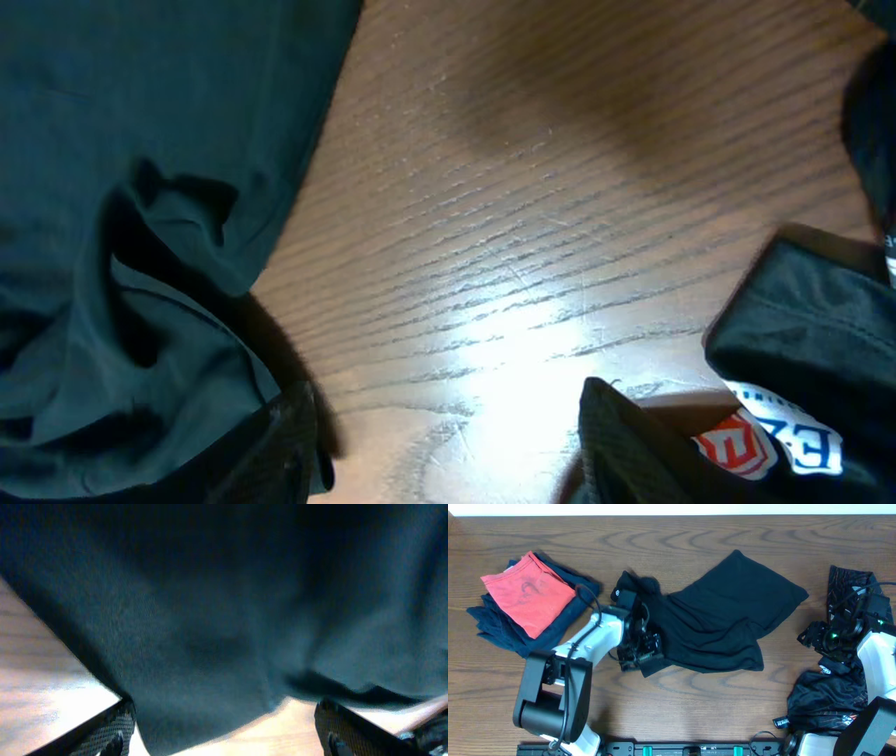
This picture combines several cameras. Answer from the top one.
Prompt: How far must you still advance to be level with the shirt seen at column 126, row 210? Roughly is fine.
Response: Approximately 13 cm.

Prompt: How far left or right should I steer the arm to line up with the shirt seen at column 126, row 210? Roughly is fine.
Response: Left: 15 cm.

